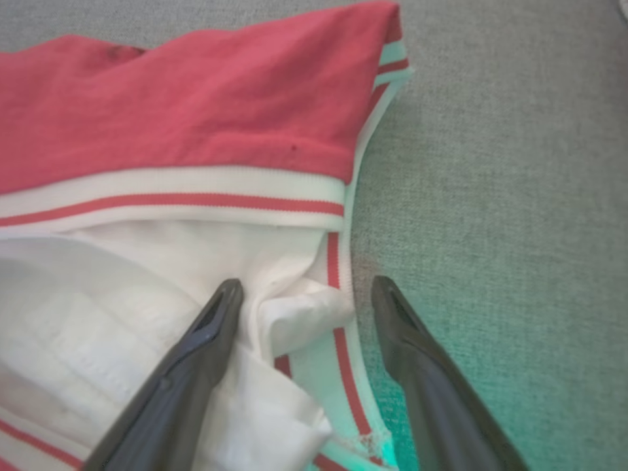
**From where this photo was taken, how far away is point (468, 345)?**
I'd say 3.9in.

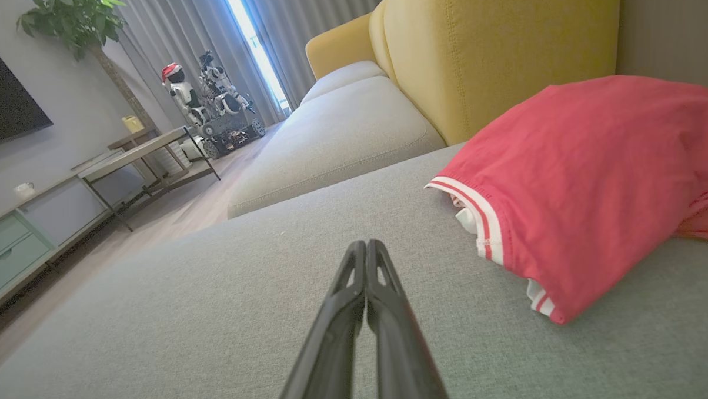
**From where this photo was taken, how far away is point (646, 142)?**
I'd say 7.1in.

